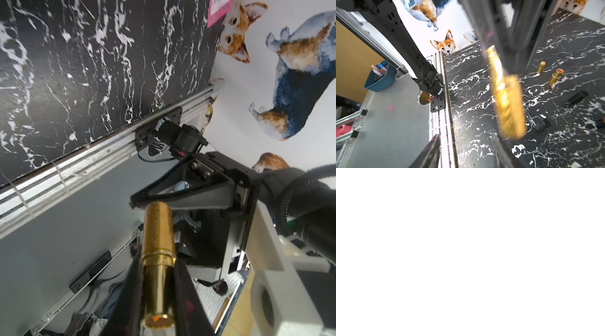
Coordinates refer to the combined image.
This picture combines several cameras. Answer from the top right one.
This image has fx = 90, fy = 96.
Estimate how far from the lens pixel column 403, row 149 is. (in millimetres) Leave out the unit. 371
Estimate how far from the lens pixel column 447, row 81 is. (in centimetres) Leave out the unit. 49.7
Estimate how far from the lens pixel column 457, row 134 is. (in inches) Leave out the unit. 13.4
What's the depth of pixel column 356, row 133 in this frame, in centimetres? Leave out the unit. 48.7
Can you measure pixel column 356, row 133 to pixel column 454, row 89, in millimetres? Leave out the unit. 555
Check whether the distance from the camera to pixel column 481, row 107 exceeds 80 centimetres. no
